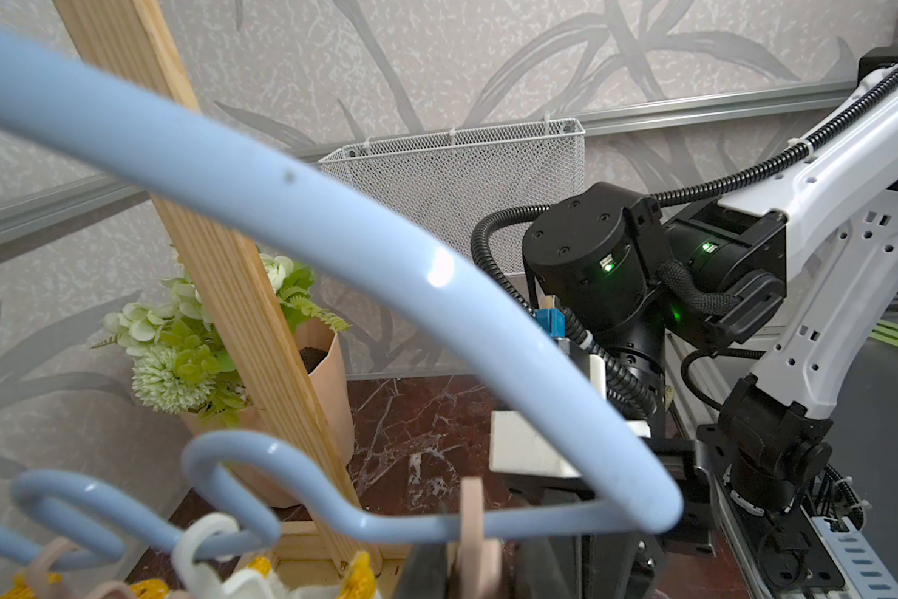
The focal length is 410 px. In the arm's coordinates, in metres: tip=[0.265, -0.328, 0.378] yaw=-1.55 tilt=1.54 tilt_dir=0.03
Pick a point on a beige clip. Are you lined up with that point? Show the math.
Beige clip: pixel (473, 567)
Where the gripper would land if lowered straight down: (484, 535)
Error right in the image ≈ 0.001 m
Error up in the image ≈ -0.016 m
Image right, in the arm's axes = (cos(yaw), sin(yaw)) = (cos(-1.55), sin(-1.55)) = (0.021, -1.000)
Image up, in the arm's axes = (-sin(yaw), cos(yaw)) = (1.000, 0.021)
Move = error right × image right + error up × image up = 0.001 × (0.021, -1.000) + (-0.016) × (1.000, 0.021) = (-0.016, -0.001) m
Target = tip + move = (0.265, -0.328) + (-0.016, -0.001) = (0.249, -0.329) m
Length of the move = √((-0.016)² + (-0.001)²) = 0.016 m
Lined up (within 0.02 m)? 0.016 < 0.02, so yes
